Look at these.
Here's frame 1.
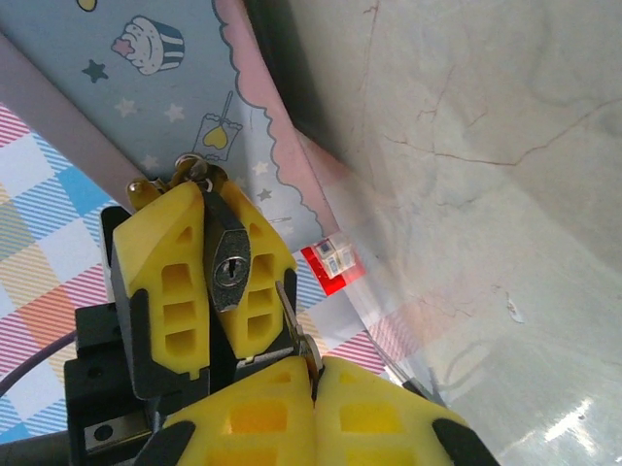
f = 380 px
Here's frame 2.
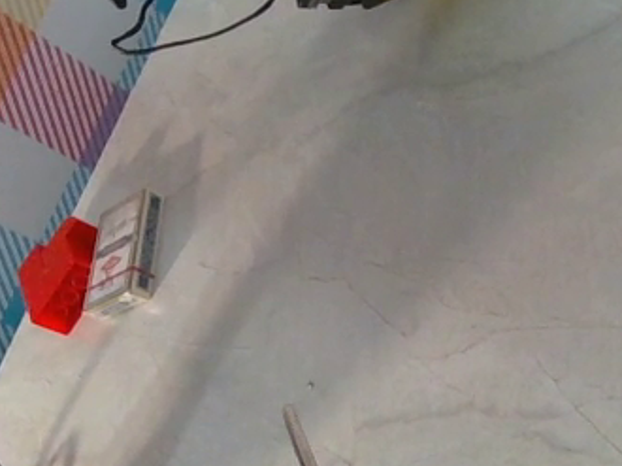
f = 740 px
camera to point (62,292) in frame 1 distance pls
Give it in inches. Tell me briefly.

About 26.4 in.

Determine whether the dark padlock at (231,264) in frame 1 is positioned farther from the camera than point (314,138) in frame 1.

no

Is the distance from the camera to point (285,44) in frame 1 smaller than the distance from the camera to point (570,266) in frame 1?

no

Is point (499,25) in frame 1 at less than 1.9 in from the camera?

no

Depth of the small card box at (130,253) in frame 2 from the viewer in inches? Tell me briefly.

Roughly 21.1 in from the viewpoint.

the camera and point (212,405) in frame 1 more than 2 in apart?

yes

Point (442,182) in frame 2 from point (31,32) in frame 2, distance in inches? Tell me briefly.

Close to 19.2 in.

